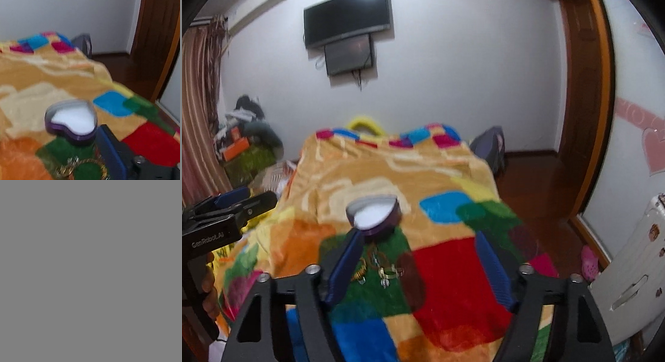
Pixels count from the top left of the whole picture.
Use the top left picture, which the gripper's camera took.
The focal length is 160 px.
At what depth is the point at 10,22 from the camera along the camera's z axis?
1234 mm

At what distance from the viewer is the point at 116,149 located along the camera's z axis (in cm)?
9.1

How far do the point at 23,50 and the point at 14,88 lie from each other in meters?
0.46

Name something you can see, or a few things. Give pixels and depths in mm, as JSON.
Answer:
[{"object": "heart-shaped box", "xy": [71, 122], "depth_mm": 305}, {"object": "jewelry", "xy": [84, 171], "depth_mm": 238}]

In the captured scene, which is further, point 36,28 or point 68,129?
point 36,28

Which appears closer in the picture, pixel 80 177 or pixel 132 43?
pixel 80 177

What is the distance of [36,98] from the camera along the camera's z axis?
14.98 inches

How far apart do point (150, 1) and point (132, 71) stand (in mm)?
1028

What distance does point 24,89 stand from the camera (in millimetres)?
387

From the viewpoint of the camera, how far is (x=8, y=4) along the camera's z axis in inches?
44.40

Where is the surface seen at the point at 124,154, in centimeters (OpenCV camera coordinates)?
(2.2, 3.6, 8.6)

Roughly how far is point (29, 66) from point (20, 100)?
0.532 ft

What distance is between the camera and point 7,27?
1.24 meters

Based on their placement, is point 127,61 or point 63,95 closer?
point 63,95

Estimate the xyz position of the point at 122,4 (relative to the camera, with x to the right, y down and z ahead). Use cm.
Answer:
(48.0, -108.3, 184.7)

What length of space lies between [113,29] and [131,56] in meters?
0.50

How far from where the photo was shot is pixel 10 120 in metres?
0.29

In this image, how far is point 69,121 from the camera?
1.011 feet
